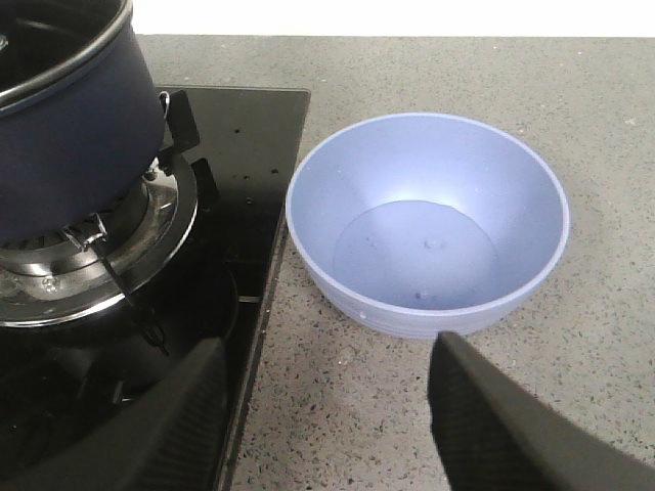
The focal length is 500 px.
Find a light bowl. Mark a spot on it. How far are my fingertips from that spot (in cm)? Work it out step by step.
Where the fingertips would meet: pixel (334, 370), depth ≈ 11.7 cm
Light bowl: pixel (428, 220), depth ≈ 34.1 cm
Ahead = object depth − fingertip depth = 34.1 − 11.7 = 22.4 cm
Right of the fingertips ≈ 6.5 cm
Down from the fingertips ≈ -4.2 cm
Straight-line distance = √(ahead² + right² + down²) = √(22.4² + 6.5² + (-4.2)²) = 23.7 cm
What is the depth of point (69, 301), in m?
0.31
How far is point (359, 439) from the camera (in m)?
0.26
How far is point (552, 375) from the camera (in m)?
0.28
